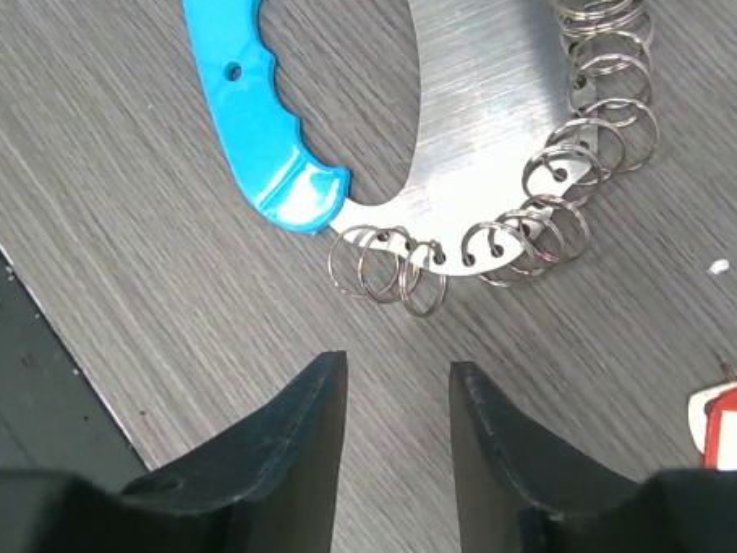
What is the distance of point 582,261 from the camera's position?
0.182 metres

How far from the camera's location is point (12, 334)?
9.64 inches

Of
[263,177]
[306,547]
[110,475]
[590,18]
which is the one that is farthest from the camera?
[110,475]

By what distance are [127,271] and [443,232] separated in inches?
4.51

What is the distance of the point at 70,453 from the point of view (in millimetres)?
237

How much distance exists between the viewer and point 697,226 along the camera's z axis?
0.566 ft

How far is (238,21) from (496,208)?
10.4cm

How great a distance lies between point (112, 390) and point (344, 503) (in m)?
0.094

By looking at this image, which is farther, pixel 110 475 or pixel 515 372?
pixel 110 475

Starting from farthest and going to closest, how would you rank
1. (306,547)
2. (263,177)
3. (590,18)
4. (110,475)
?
(110,475) > (263,177) > (590,18) > (306,547)

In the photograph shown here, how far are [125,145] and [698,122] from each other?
187 millimetres

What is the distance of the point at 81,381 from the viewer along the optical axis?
23.6cm

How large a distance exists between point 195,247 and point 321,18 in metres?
0.086

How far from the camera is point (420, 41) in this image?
0.196 meters

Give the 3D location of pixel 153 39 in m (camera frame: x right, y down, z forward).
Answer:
(-0.074, -0.082, 0.226)

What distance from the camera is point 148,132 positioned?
227 millimetres

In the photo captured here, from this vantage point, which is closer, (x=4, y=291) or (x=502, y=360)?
(x=502, y=360)

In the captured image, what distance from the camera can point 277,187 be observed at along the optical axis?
20.7cm

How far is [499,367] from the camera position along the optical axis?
0.621 feet

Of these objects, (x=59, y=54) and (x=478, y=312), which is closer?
(x=478, y=312)

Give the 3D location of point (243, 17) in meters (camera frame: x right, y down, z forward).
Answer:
(-0.040, -0.084, 0.211)

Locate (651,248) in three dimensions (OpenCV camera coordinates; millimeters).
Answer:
(81, -8, 176)
